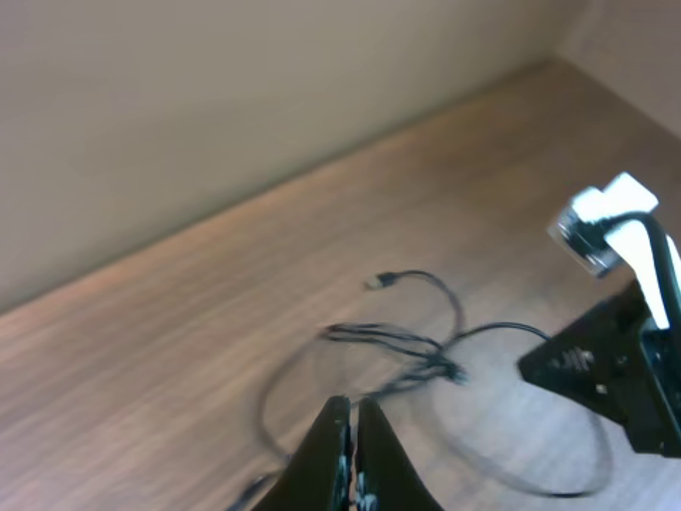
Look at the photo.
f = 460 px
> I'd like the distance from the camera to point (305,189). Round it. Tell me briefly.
That's 0.55m.
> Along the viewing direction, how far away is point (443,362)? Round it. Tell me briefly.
0.45m or so.
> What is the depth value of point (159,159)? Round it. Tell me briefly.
About 0.42m.
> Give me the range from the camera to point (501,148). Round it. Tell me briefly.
0.65m from the camera.
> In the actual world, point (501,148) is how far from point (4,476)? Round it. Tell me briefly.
0.65m or so.
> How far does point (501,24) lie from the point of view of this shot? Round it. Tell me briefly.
Roughly 0.64m from the viewpoint.
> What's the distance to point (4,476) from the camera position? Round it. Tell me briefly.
It's roughly 0.34m from the lens.
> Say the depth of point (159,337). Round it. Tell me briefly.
Looks like 0.42m.
